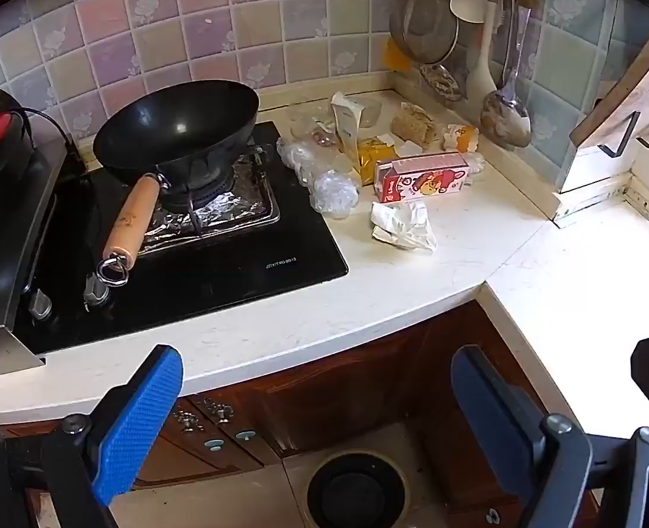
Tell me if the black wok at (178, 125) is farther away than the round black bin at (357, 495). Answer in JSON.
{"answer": false}
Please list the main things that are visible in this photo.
Wok, stove, counter, small red carton, crumpled tissue, plastic bags, hanging utensils
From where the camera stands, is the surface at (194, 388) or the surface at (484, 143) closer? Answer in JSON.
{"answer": "surface at (194, 388)"}
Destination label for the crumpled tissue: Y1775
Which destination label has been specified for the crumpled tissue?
Y1775
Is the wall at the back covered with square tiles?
Yes, it is.
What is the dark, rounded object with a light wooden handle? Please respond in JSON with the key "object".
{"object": "wok"}
